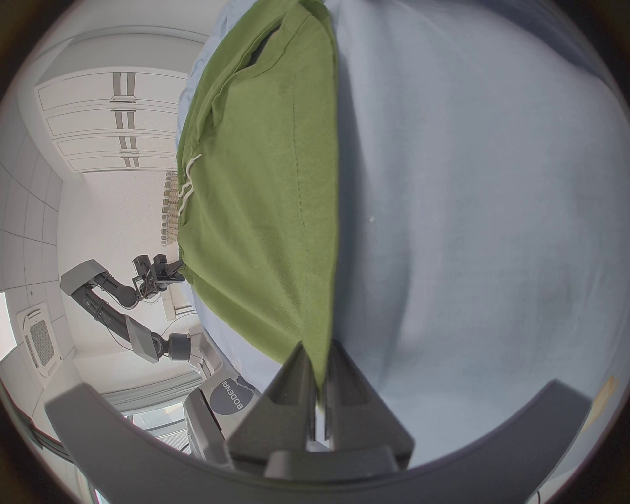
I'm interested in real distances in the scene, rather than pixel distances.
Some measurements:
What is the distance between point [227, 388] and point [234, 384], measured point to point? Roughly 0.013 meters.
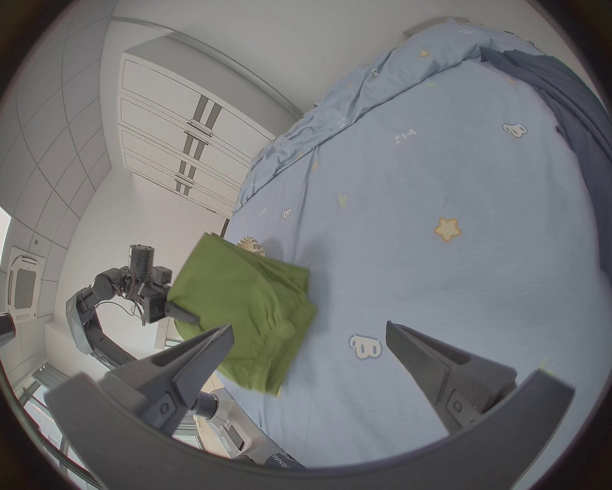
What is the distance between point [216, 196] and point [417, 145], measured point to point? Roughly 2.148 meters.
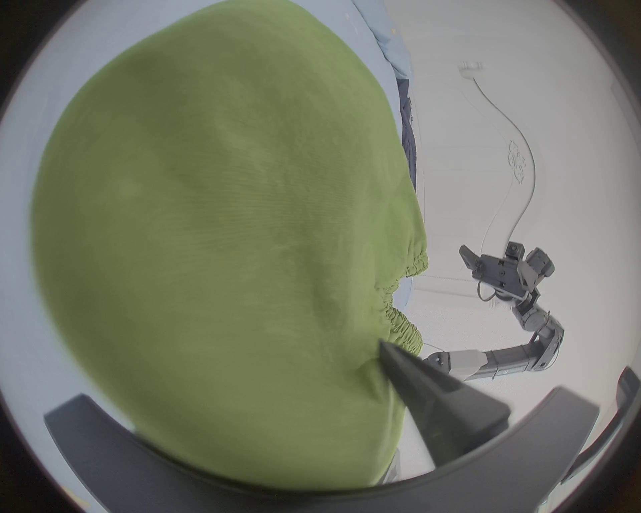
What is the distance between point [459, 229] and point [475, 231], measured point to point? Roughly 0.081 meters.
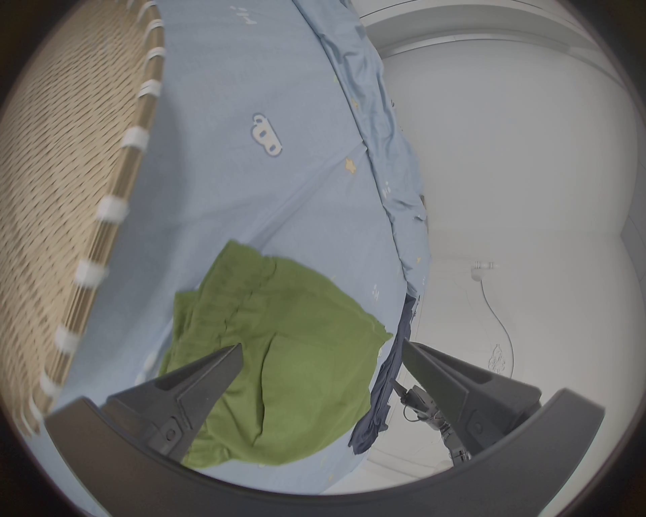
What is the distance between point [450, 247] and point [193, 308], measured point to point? Roughly 1.666 meters.
